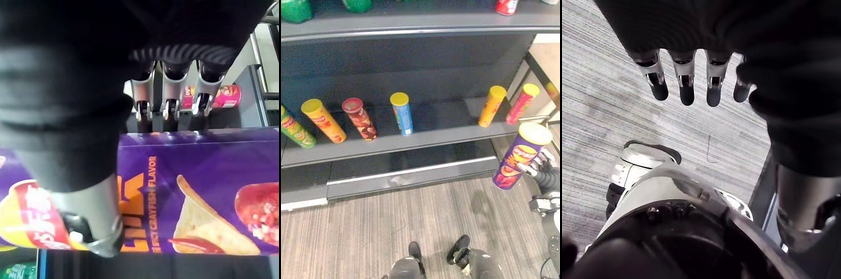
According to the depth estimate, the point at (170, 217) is 8.6 cm from the camera.
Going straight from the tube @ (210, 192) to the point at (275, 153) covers 3.8 cm.
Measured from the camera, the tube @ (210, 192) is 8.4 cm away.
